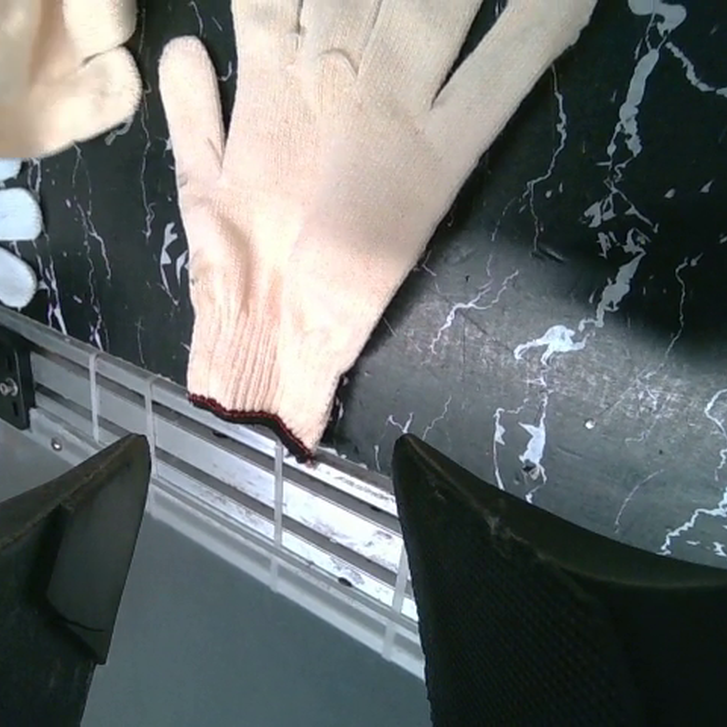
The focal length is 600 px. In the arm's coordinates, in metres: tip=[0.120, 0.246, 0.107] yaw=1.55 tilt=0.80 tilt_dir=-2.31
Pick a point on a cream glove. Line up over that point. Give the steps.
Cream glove: pixel (15, 79)
Where the gripper would land: (433, 349)
Gap right in the image ≈ -0.182 m
Gap up in the image ≈ 0.096 m
Image right, in the arm's axes = (cos(yaw), sin(yaw)) = (cos(1.55), sin(1.55)) = (0.021, 1.000)
Image up, in the arm's axes = (-sin(yaw), cos(yaw)) = (-1.000, 0.021)
Move = gap right · image right + gap up · image up = -0.182 · (0.021, 1.000) + 0.096 · (-1.000, 0.021) = (-0.100, -0.180) m
Goal = tip + move = (0.120, 0.246) + (-0.100, -0.180) = (0.020, 0.066) m
Length of the move = √((-0.100)² + (-0.180)²) = 0.206 m
Lined up to begin with (within 0.02 m)? 0.206 ≥ 0.02, so no
